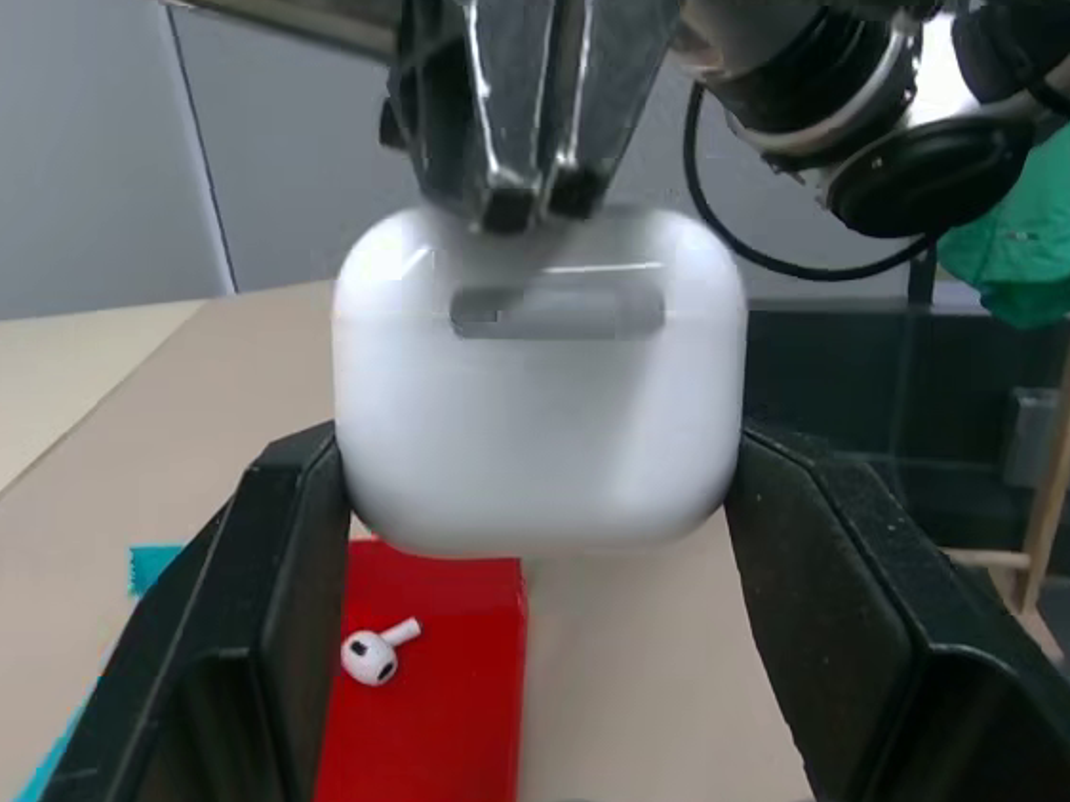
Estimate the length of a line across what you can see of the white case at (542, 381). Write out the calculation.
Physical size ≈ 4.6 cm
Endpoints: (336, 381), (741, 381)
Size in pixels = 741 - 336 = 405 px
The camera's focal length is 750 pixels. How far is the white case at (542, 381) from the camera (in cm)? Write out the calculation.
Distance from the camera = focal length · physical size / size in pixels = 750 · 4.6 / 405 = 8.5 cm
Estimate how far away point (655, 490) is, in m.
0.086
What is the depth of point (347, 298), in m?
0.084
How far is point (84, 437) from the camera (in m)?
0.461
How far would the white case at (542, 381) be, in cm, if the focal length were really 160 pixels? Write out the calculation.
Distance from the camera = focal length · physical size / size in pixels = 160 · 4.6 / 405 = 1.8 cm
